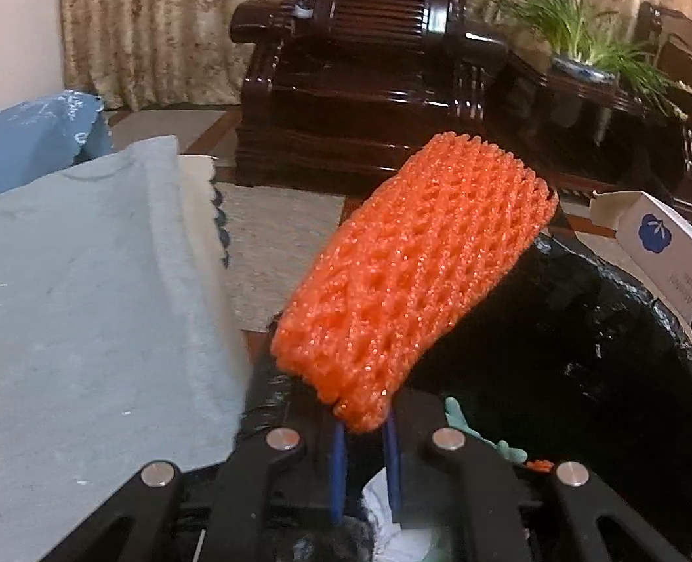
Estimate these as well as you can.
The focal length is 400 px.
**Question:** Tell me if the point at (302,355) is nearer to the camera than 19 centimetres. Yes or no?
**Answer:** yes

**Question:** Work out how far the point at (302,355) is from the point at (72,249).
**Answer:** It's about 34.3 centimetres.

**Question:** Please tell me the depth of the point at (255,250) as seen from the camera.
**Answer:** Looks like 112.7 centimetres.

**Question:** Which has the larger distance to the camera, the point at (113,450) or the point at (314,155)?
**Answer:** The point at (314,155), by depth.

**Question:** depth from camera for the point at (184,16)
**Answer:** I'd estimate 165.2 centimetres.

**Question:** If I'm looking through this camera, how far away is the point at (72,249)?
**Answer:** Approximately 31.8 centimetres.

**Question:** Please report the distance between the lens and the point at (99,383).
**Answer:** The point at (99,383) sits about 22.9 centimetres away.

